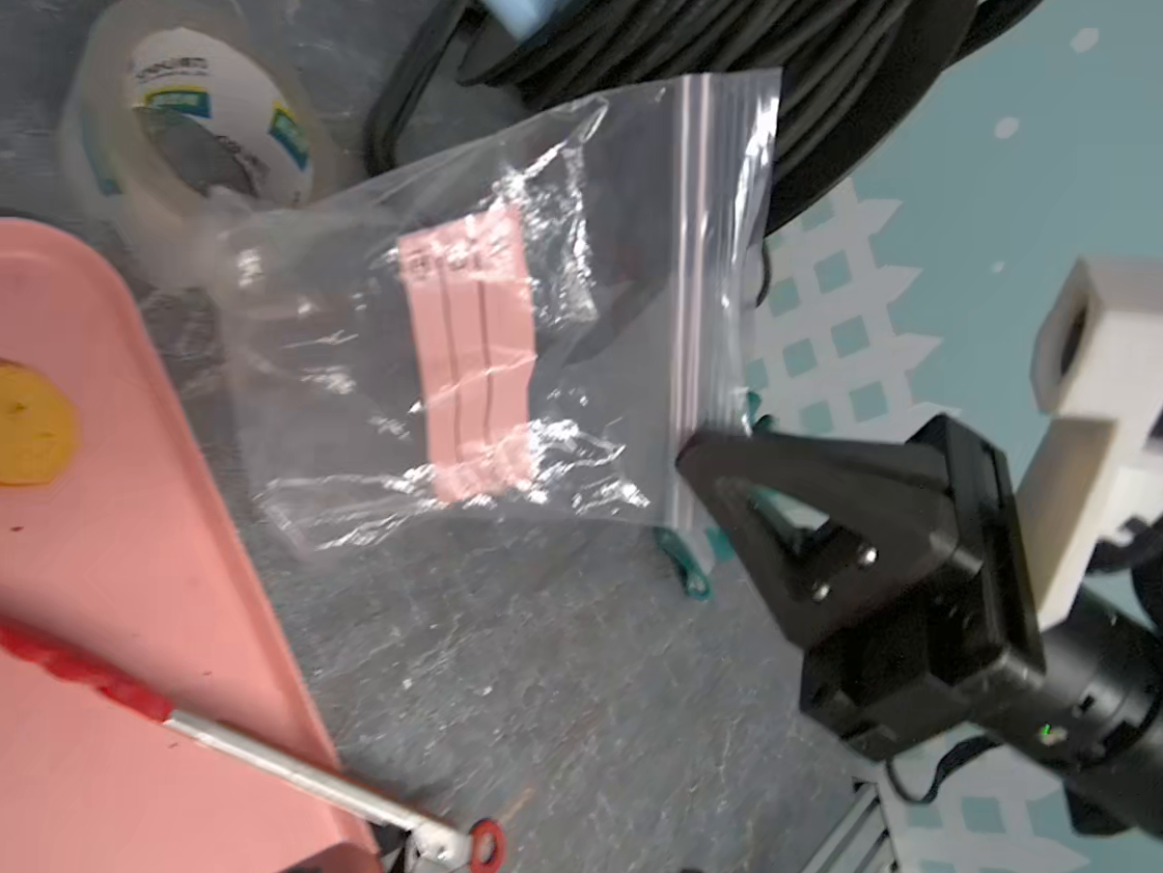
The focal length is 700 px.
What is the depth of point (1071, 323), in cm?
17.4
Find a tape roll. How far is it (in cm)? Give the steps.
Position in the image: (186, 112)
Opposite edges: (77, 198), (273, 62)
Size in pixels = sqrt((273 - 77)**2 + (198 - 62)**2) = 239 px
True size ~ 10.0 cm
Depth = focal length * true size / size in pixels = 700 * 10.0 / 239 = 29.3 cm
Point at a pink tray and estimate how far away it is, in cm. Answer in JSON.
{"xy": [68, 852], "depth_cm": 23.3}
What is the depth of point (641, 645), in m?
0.480
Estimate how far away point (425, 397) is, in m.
0.226
